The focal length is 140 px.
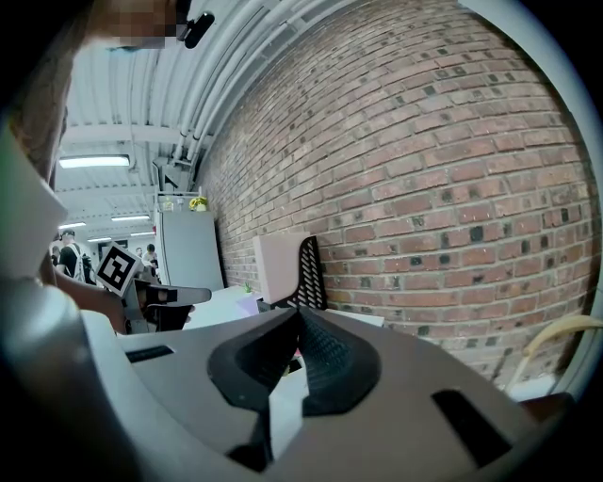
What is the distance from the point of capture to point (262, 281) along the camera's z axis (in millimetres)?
410

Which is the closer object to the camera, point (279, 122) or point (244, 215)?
point (279, 122)

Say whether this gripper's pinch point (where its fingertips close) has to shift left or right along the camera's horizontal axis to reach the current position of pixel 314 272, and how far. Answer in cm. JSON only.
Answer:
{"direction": "right", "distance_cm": 5.5}

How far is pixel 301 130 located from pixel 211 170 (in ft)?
5.328

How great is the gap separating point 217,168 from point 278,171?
1.213m

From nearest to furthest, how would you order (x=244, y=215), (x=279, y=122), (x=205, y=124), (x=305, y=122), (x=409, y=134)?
(x=409, y=134), (x=305, y=122), (x=279, y=122), (x=244, y=215), (x=205, y=124)

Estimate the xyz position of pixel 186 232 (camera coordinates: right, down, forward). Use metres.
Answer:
(-1.090, -0.068, 1.125)

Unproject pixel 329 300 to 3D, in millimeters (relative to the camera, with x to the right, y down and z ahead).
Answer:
(118, 266, 579)

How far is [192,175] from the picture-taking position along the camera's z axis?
2.163m

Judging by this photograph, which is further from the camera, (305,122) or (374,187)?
(305,122)

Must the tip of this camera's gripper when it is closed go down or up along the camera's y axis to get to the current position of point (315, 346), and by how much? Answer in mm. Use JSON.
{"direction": "down", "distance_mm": 18}

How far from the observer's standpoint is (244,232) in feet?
3.377

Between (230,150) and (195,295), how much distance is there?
4.766ft

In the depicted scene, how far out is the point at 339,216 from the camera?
51.8cm

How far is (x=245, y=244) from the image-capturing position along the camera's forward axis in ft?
3.396

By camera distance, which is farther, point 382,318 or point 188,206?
point 188,206

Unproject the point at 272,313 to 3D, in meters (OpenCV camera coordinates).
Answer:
(-0.021, 0.054, 0.094)

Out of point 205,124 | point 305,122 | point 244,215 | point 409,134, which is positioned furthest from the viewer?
point 205,124

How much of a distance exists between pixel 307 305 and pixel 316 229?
1.001 ft

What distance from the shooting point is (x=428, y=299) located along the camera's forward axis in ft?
1.096

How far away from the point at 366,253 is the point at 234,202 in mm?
1100

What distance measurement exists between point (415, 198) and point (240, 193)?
3.559 ft

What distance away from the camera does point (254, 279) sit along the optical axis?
995 mm

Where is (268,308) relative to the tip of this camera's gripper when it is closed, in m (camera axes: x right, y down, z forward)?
(-0.095, 0.156, 0.292)

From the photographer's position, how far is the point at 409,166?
0.340 m

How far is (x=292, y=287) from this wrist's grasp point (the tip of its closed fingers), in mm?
370

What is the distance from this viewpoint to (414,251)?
0.362 meters
